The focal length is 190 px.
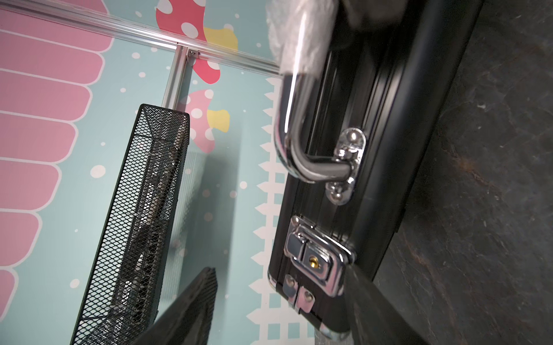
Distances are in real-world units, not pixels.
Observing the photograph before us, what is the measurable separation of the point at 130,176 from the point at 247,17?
1.610 ft

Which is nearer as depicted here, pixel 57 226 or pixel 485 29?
pixel 485 29

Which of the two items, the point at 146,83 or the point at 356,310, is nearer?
the point at 356,310

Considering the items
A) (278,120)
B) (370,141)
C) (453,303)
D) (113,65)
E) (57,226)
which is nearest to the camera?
(278,120)

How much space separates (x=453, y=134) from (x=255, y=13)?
1.807ft

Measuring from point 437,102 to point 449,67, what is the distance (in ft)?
0.044

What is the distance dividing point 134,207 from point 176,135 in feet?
0.473

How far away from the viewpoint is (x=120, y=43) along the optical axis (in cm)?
56.7

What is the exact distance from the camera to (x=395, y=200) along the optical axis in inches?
3.59

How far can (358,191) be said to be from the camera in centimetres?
9.3

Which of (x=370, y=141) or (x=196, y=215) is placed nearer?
(x=370, y=141)

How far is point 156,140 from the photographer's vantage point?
1.214ft

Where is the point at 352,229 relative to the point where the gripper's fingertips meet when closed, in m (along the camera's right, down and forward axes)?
(0.036, -0.022, 0.000)

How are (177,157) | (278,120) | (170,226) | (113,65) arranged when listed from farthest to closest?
1. (113,65)
2. (177,157)
3. (170,226)
4. (278,120)

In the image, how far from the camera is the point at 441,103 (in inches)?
3.43

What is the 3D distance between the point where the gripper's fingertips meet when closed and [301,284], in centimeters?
3.0

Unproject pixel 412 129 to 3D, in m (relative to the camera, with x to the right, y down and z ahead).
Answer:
(0.058, -0.015, 0.084)

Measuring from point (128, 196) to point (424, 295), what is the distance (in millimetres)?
436

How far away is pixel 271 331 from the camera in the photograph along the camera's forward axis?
46.5 centimetres

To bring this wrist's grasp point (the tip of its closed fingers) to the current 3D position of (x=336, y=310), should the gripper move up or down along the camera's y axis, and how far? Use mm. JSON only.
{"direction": "down", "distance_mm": 22}

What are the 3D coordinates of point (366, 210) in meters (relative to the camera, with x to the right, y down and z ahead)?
(0.041, 0.019, 0.092)

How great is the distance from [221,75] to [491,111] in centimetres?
64.7

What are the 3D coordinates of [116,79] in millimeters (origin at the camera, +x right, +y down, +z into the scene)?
(-457, -230, 539)

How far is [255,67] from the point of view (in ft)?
2.167

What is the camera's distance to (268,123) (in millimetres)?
632

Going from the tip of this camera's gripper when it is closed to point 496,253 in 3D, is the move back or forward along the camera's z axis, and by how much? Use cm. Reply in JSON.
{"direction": "forward", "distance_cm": 7.3}

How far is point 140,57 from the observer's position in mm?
574
